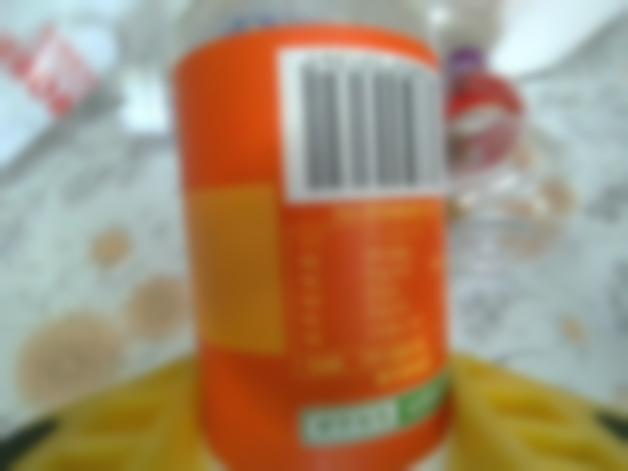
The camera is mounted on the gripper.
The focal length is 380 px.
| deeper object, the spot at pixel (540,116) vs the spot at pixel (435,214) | spot at pixel (540,116) |
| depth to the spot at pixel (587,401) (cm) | 6.7 |
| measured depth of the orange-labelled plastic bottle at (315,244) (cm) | 6.0 |
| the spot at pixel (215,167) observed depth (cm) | 6.3 |
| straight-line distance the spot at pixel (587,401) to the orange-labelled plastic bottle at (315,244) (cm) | 5.7 |
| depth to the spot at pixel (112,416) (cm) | 7.1 |
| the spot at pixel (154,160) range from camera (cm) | 20.4 |
